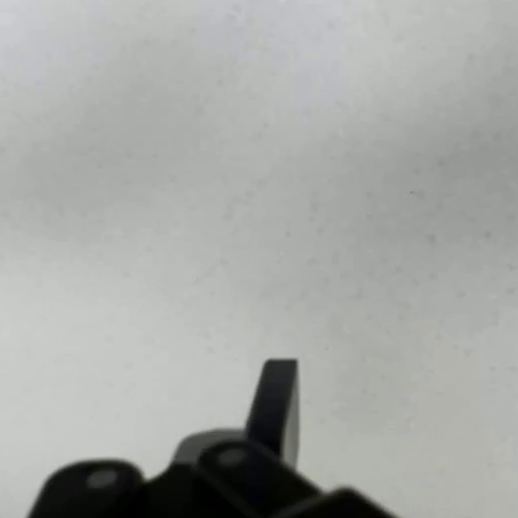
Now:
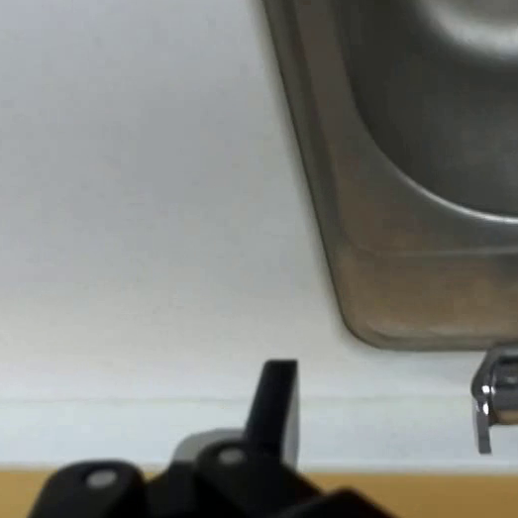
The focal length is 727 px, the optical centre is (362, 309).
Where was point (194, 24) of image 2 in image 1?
out of view
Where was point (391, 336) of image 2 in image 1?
out of view
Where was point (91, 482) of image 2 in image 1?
on the gripper
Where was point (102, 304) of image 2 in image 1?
out of view
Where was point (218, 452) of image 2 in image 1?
on the gripper
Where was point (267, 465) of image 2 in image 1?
on the gripper
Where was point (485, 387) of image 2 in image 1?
out of view
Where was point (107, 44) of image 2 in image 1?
[494, 460]
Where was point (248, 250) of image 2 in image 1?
out of view
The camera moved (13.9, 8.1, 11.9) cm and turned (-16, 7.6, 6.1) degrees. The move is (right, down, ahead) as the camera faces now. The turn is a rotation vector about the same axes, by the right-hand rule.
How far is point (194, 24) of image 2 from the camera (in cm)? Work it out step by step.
In image 1: out of view, so can't triangulate
Depth by eye ≈ 32.0 cm
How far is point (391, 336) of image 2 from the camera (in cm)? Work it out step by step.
In image 1: out of view, so can't triangulate
Depth by eye ≈ 49.2 cm
